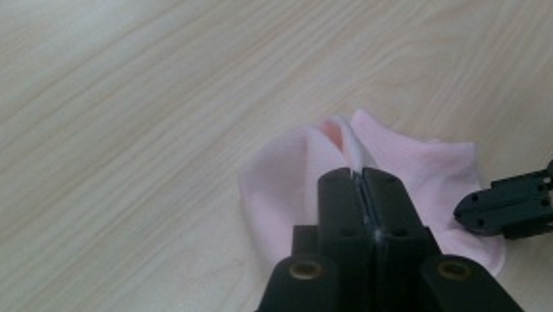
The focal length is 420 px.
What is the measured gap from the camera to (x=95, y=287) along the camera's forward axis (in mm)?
185

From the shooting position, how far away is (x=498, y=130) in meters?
0.222

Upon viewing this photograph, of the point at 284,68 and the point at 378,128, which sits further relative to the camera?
the point at 284,68

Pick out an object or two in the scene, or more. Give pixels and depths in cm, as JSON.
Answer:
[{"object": "sock", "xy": [282, 178], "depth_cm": 19.9}]

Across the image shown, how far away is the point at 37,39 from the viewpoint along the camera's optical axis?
236 millimetres

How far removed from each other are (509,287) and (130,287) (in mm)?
175

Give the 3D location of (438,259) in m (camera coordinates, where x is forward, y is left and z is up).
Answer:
(0.072, -0.029, -0.019)

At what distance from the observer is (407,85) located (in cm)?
23.1

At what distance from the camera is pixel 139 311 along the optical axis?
0.594 feet

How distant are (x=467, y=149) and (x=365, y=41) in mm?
87

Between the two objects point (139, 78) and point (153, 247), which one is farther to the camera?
point (139, 78)

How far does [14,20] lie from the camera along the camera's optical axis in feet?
0.789

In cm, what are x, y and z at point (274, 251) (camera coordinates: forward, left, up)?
(18.5, 0.0, -4.2)

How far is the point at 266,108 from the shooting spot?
0.731 ft

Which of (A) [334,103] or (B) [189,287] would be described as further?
(A) [334,103]

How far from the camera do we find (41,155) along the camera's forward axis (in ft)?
0.688

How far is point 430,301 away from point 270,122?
0.536 ft

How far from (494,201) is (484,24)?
13.3 centimetres
